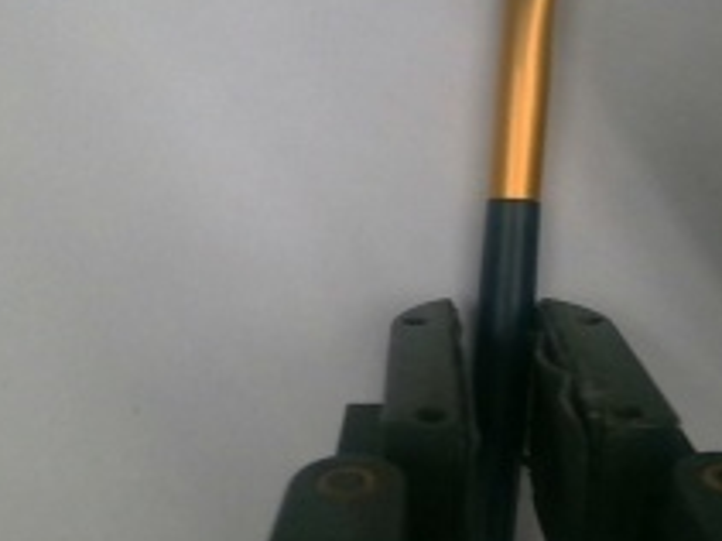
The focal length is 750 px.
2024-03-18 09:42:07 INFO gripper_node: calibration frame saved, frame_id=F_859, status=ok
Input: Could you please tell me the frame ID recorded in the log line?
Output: F_859
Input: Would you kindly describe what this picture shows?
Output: A dark two-fingered gripper is positioned around a slender stick-like object, part dark and part gold, against a plain pale grey surface.
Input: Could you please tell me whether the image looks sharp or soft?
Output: The image looks rather soft and slightly blurry.
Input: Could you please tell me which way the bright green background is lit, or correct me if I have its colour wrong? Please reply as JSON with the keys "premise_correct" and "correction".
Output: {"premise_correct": false, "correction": "The background is pale grey, not bright green."}
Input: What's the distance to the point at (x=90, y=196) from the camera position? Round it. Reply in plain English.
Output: Close to 11 centimeters.
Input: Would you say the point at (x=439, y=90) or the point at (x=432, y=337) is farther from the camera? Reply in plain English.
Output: That would be the point at (x=439, y=90).
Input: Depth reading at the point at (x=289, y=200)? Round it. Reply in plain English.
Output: The depth is 11 centimeters.
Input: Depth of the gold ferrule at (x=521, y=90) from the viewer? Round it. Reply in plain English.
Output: That's 10 centimeters.
